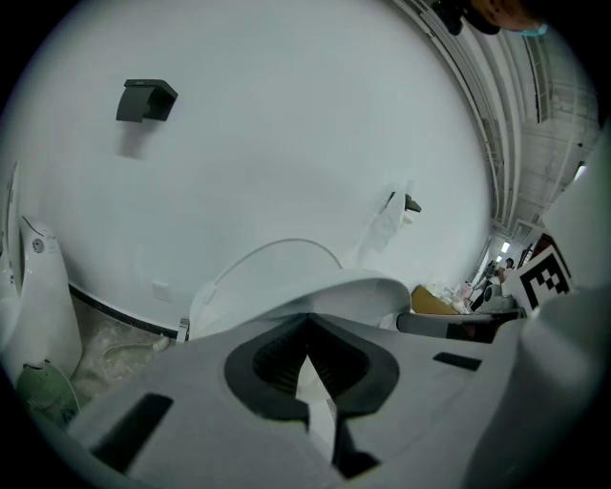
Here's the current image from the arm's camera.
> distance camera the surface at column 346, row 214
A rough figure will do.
~60 cm
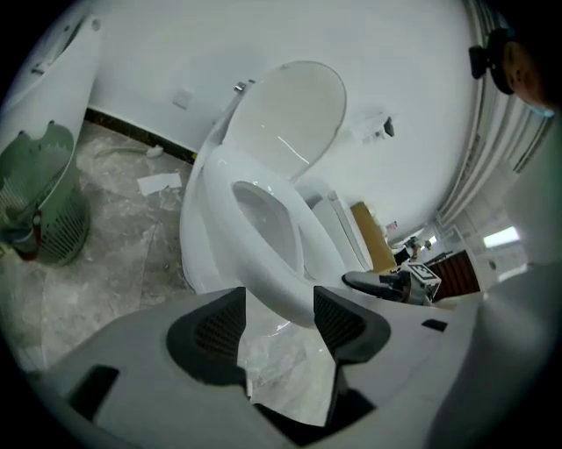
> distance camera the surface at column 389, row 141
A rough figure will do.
~80 cm
